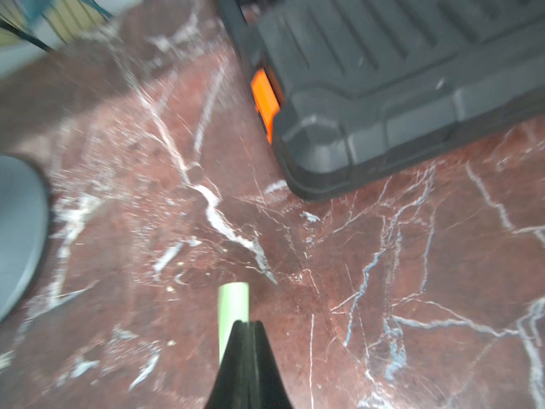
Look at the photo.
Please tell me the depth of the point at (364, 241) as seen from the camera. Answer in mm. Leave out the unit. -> 194
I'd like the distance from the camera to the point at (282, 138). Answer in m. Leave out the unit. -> 0.146
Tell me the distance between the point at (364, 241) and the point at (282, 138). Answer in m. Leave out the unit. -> 0.106
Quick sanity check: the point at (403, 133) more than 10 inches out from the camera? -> No
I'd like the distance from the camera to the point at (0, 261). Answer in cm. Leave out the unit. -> 20.5
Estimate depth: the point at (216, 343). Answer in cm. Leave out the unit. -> 18.3
